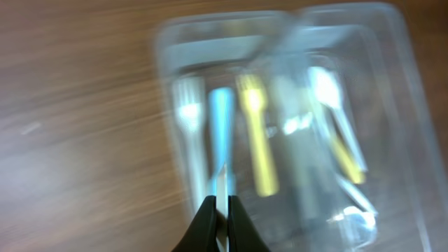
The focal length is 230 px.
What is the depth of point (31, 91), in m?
0.246
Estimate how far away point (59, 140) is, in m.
0.247
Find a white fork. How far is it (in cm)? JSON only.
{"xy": [189, 91], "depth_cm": 28.9}
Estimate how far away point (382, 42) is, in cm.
38.1
